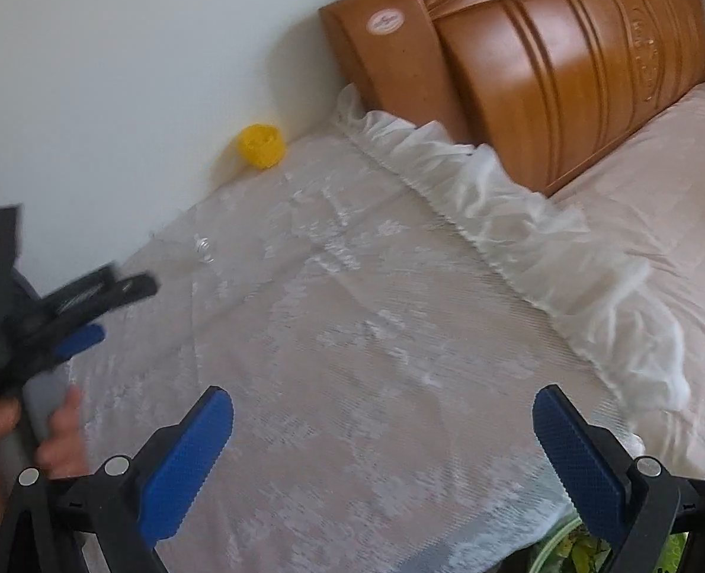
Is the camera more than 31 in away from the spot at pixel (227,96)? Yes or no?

no

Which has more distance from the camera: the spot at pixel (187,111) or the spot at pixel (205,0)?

spot at pixel (187,111)

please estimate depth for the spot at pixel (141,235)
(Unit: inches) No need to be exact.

22

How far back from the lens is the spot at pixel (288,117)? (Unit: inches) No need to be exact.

22

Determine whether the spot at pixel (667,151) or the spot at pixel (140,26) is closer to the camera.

spot at pixel (140,26)

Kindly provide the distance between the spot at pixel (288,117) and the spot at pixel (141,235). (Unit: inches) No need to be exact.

13

